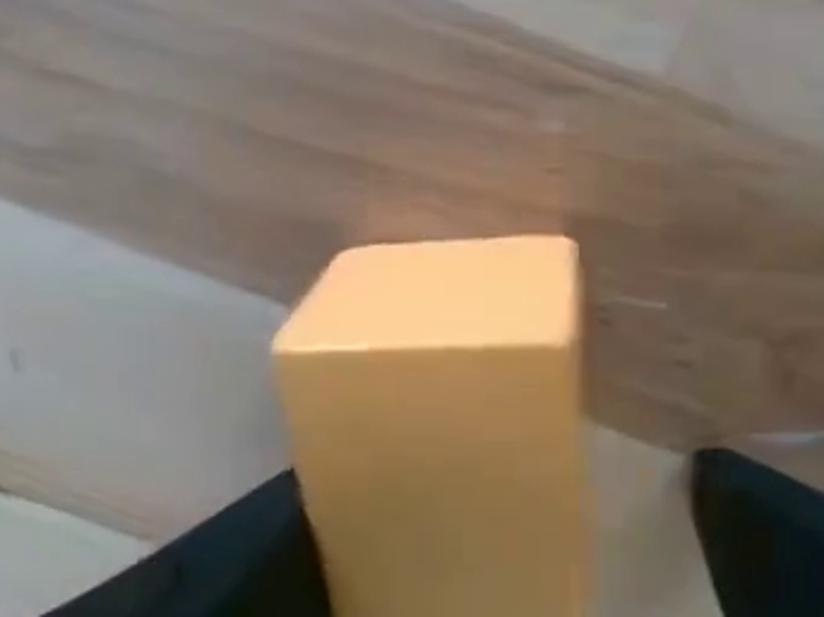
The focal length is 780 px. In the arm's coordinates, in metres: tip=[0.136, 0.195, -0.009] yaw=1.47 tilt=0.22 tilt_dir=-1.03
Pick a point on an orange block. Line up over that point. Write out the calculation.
Orange block: at (426, 344)
Spot straight below the gripper: (533, 479)
Error right in the image ≈ -0.009 m
Error up in the image ≈ 0.032 m
Image right, in the arm's axes = (cos(yaw), sin(yaw)) = (cos(1.47), sin(1.47)) = (0.101, 0.995)
Image up, in the arm's axes = (-sin(yaw), cos(yaw)) = (-0.995, 0.101)
Move = error right × image right + error up × image up = -0.009 × (0.101, 0.995) + 0.032 × (-0.995, 0.101) = (-0.033, -0.006) m
Target = tip + move = (0.136, 0.195) + (-0.033, -0.006) = (0.103, 0.189) m
Length of the move = √((-0.033)² + (-0.006)²) = 0.034 m
Lined up to begin with (within 0.02 m)? 0.034 ≥ 0.02, so no
